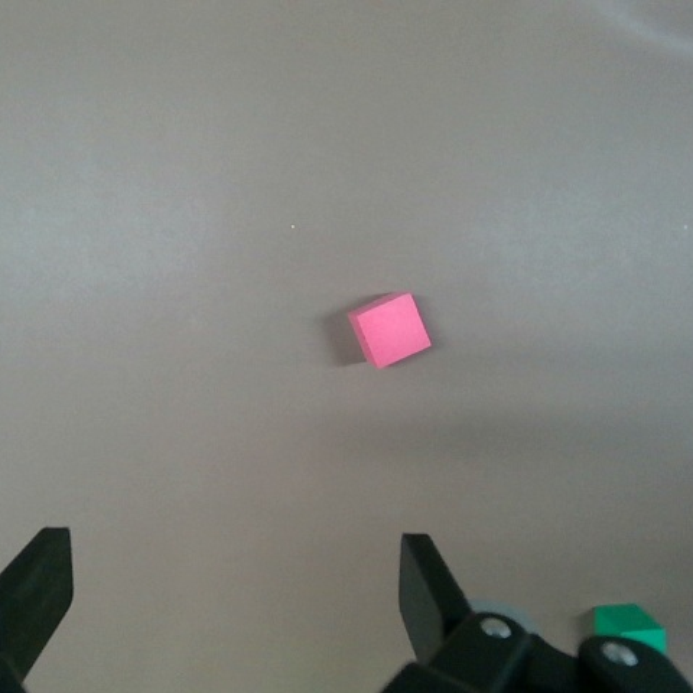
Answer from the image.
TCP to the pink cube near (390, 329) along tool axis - 41 centimeters
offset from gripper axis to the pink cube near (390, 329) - Right 13 centimeters; up 5 centimeters
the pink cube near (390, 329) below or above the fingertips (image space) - Above
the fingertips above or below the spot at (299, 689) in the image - Above
